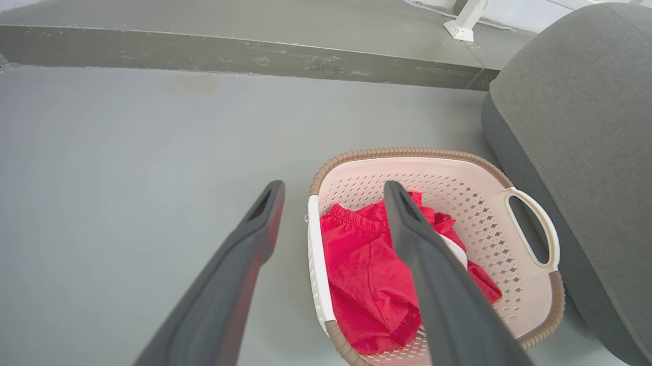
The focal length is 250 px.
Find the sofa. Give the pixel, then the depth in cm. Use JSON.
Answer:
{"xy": [586, 127], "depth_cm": 34.5}

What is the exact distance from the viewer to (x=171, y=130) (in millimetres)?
406

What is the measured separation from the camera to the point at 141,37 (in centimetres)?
40.6

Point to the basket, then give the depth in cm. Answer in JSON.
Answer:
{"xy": [408, 152], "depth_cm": 31.3}

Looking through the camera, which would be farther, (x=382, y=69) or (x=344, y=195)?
(x=382, y=69)

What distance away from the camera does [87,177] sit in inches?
13.33

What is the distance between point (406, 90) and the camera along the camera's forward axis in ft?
2.02

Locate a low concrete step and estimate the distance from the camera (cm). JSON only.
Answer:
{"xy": [254, 56], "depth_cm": 48.0}

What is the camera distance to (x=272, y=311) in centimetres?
31.8

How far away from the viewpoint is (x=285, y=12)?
1.735 feet

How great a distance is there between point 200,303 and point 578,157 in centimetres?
51.0

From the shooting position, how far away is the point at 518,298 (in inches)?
11.61

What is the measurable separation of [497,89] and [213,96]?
553 mm

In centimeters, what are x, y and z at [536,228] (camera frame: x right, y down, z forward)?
(38.3, 9.7, 43.8)

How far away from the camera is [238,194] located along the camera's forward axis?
1.253 ft

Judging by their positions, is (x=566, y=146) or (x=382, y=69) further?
(x=382, y=69)

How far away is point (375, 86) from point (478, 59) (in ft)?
0.98

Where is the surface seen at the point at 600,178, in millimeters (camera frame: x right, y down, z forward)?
(389, 4, 330)

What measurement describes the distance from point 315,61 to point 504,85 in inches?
14.77
